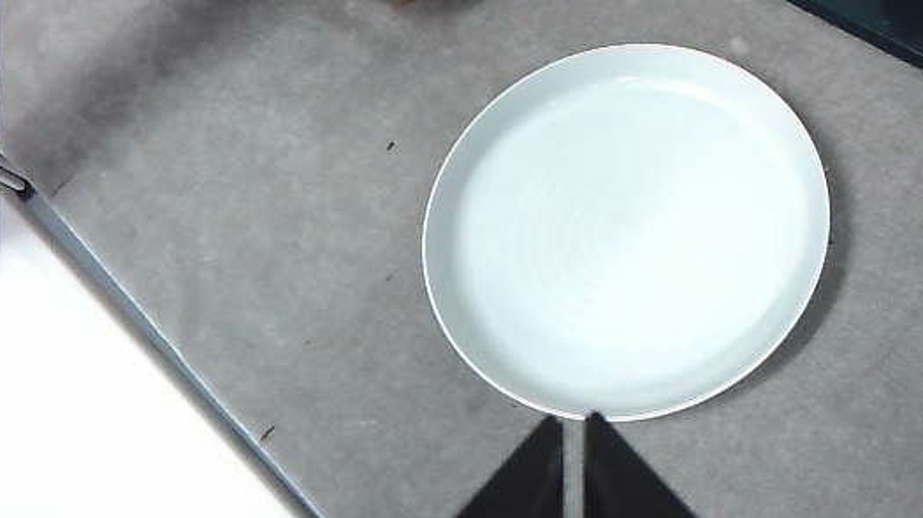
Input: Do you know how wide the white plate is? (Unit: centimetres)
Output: 18.3
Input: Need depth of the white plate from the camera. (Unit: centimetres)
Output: 36.9
